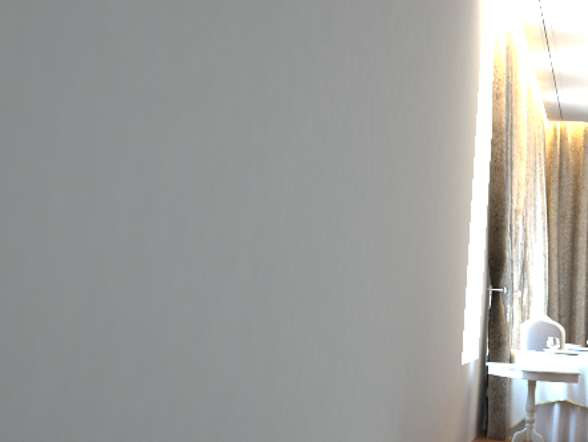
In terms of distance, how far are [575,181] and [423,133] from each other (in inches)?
434

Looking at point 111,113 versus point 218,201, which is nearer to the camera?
point 111,113

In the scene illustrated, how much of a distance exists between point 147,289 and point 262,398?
124 centimetres

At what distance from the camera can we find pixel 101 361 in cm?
271

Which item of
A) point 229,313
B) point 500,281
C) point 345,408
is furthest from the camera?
point 500,281

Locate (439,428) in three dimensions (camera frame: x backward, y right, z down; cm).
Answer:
(-895, 107, 152)

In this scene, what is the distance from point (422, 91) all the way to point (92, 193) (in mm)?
4825

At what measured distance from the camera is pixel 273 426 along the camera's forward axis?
4249 millimetres

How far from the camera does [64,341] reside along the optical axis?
250cm

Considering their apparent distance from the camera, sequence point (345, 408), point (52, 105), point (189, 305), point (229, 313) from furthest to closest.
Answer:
point (345, 408) → point (229, 313) → point (189, 305) → point (52, 105)

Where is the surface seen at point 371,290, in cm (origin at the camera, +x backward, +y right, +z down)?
(-596, 38, 35)

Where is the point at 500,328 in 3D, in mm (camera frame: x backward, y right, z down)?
(-11947, 2030, 1049)

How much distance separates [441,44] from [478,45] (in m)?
2.32

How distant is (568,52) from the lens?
1296 cm

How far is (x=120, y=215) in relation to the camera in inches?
108

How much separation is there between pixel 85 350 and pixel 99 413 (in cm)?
18

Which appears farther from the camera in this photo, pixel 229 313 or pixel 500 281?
pixel 500 281

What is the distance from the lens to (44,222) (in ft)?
7.78

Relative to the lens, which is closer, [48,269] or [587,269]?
[48,269]

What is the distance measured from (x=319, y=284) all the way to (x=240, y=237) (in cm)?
117

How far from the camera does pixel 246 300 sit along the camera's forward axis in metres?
3.82

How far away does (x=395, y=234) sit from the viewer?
656 centimetres

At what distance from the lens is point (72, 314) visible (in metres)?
2.53
